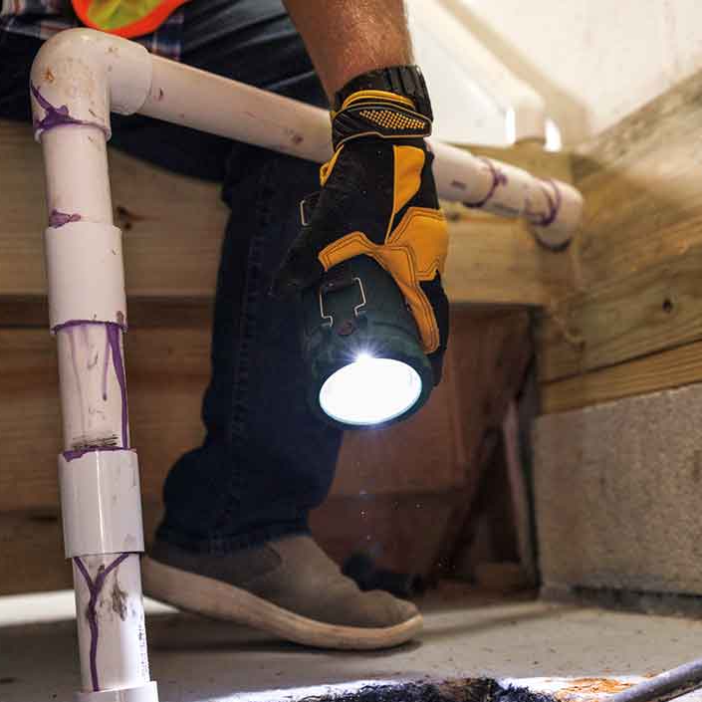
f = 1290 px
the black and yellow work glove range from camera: 1.05 metres
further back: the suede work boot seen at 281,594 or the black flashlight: The suede work boot
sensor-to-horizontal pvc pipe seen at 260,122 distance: 1.23 metres
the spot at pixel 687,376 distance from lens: 1.44 metres
